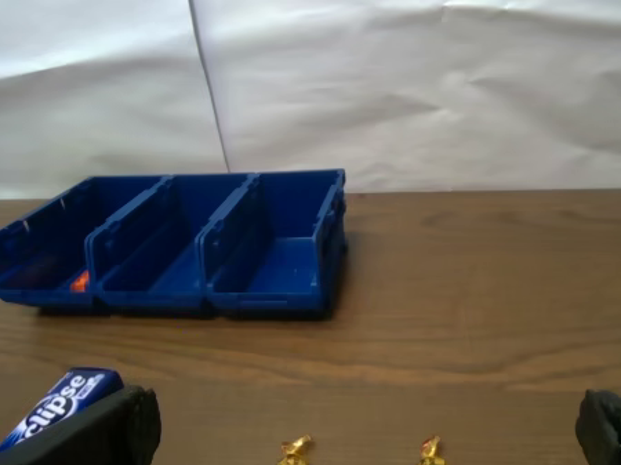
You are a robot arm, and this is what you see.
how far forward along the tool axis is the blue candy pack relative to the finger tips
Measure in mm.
148 mm along the approach axis.
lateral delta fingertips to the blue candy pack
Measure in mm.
Close to 195 mm to the left.
